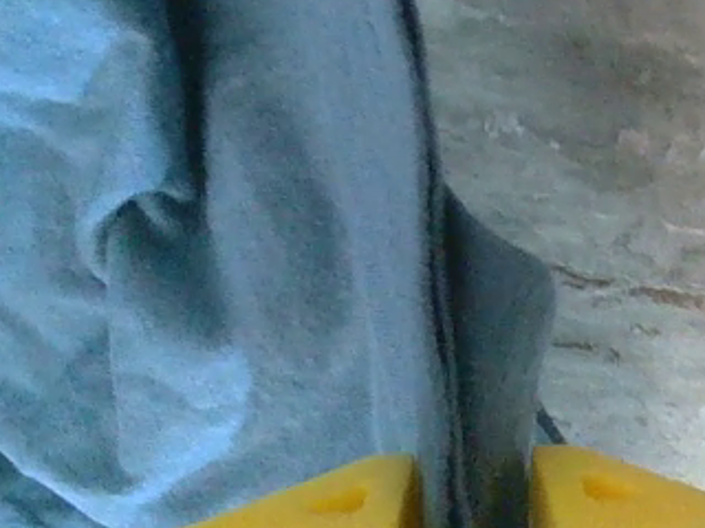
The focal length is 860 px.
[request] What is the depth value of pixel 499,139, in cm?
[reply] 13.5 centimeters
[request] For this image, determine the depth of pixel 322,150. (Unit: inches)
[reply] 5.4 inches
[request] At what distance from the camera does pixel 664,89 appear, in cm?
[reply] 11.1 centimeters
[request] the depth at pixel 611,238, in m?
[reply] 0.133 meters
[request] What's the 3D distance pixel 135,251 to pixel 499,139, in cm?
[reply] 6.7 centimeters
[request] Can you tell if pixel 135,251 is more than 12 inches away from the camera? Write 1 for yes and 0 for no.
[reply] 0
